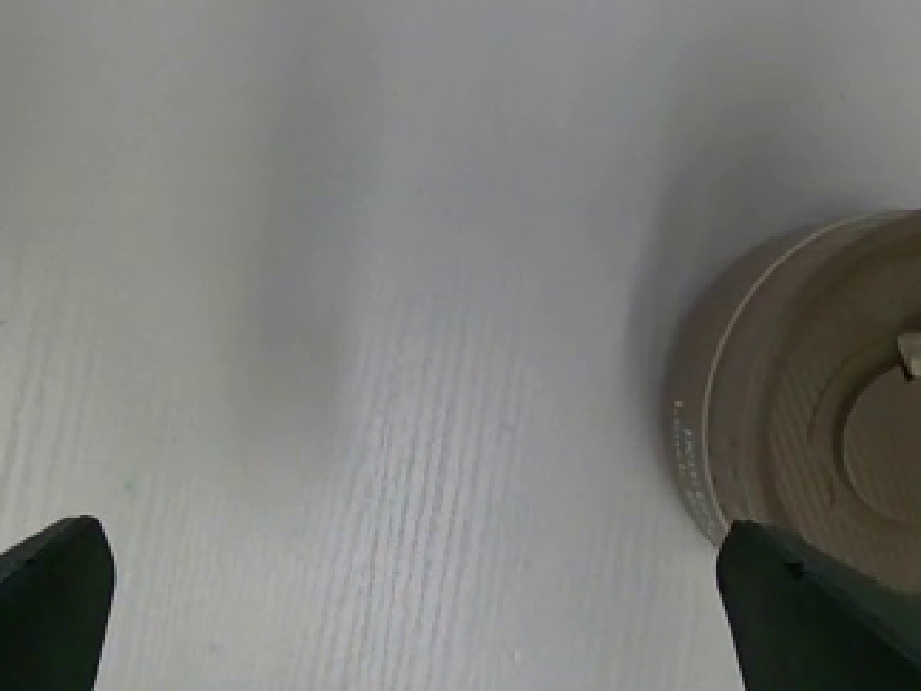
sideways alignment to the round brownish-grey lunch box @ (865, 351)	right: 4.4in
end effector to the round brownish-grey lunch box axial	4.5in
